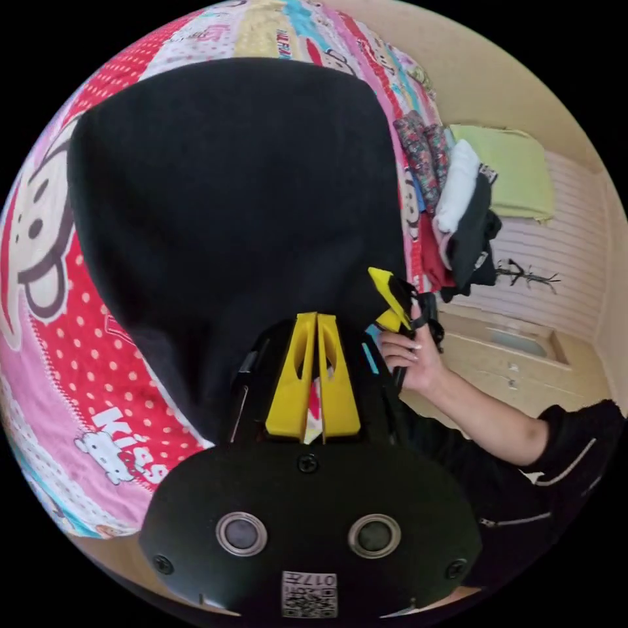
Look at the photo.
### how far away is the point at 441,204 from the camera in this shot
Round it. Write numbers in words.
Forty-four centimetres

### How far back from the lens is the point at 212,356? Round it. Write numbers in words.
Nineteen centimetres

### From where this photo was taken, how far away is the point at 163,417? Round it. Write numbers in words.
Fifteen centimetres

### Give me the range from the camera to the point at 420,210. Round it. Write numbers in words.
Fifty-five centimetres

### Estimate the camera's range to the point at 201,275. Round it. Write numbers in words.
Sixteen centimetres

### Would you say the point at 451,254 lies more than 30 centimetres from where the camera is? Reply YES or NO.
YES

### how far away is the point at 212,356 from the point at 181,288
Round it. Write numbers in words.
Eight centimetres

